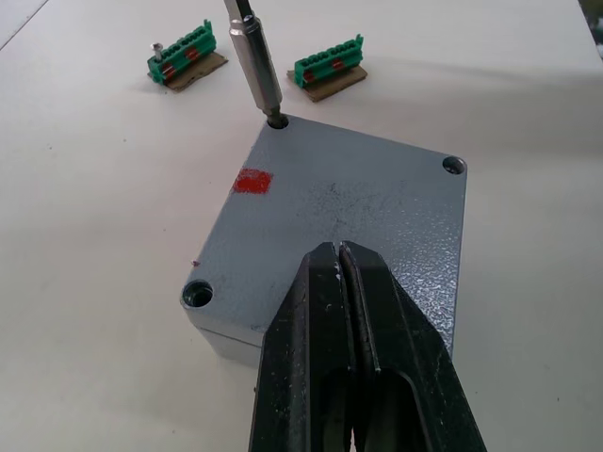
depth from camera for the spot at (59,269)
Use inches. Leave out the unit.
5.8
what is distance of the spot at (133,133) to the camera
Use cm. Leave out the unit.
19.0
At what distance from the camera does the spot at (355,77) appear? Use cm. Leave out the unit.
21.9
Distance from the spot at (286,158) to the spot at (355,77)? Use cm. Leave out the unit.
12.5
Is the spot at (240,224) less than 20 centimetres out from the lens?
Yes.
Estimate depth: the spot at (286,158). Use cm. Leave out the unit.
11.9
